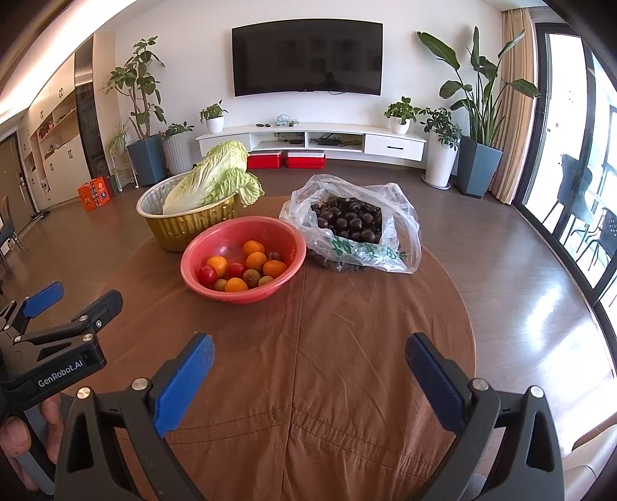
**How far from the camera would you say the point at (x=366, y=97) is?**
about 5.5 feet

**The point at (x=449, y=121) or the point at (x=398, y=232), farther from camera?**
the point at (x=449, y=121)

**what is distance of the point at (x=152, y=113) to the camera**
about 5.5 feet

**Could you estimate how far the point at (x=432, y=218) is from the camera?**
about 4.9 feet

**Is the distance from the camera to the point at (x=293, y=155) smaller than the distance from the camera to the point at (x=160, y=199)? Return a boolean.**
false

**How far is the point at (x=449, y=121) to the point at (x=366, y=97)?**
about 2.6 feet

